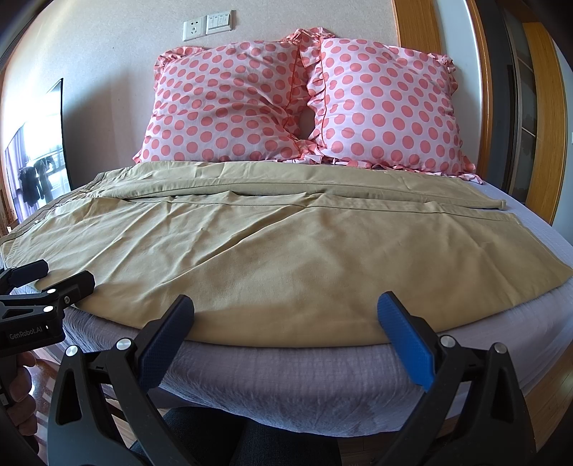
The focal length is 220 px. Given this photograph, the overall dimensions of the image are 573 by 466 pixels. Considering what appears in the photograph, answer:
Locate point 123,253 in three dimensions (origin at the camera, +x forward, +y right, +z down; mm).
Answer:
(158, -146, 18)

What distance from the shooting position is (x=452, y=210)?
0.727 feet

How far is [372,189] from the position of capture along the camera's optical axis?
0.259 meters

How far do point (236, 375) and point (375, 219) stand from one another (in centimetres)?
18.1

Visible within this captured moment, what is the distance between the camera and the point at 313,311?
11.0 centimetres

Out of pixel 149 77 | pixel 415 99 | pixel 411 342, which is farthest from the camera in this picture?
pixel 149 77

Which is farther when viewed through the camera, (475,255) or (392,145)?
(392,145)

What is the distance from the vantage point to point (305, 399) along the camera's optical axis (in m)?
0.074

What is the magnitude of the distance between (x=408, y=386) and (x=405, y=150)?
0.442 metres

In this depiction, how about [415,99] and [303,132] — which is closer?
[415,99]

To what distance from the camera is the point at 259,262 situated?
149 millimetres

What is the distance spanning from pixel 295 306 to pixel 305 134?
21.48 inches

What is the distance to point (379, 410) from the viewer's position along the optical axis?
0.071 meters

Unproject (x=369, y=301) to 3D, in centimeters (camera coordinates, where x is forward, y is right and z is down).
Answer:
(11.5, 4.7, 3.8)

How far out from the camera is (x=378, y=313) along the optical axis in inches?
4.11

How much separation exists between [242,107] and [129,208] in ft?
1.150

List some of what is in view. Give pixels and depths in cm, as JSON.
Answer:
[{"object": "polka-dot pillows", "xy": [301, 108], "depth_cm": 52.8}]

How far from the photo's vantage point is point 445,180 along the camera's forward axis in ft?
1.098
